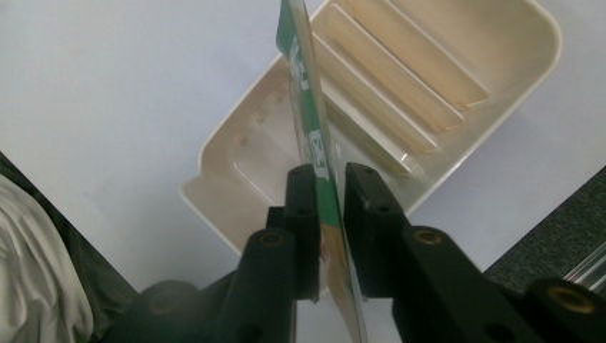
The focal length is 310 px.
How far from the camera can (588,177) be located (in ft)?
0.865

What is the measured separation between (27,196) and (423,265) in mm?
575

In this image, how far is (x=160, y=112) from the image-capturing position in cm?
30.6

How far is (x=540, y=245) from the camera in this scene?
0.931 metres

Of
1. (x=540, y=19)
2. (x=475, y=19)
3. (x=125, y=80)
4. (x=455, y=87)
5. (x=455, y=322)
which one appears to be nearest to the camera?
(x=455, y=322)

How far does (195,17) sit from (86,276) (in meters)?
0.396

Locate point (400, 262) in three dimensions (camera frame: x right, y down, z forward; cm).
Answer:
(2.3, 2.1, 7.2)

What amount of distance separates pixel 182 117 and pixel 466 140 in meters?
0.249

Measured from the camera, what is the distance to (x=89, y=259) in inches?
17.47

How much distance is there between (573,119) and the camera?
0.857ft

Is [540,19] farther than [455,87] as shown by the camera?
No

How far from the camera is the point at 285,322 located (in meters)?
0.050

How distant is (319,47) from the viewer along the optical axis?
25.2cm

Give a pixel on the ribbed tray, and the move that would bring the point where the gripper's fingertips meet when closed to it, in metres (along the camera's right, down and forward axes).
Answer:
[400,79], offset (0.071, -0.083, 0.136)

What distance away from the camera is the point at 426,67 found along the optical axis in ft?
0.805

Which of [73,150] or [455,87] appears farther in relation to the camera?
[73,150]

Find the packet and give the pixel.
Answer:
(310, 107)

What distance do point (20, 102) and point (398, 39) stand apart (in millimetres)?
386

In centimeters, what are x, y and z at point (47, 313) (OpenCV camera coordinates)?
(-34.5, 19.2, 41.9)
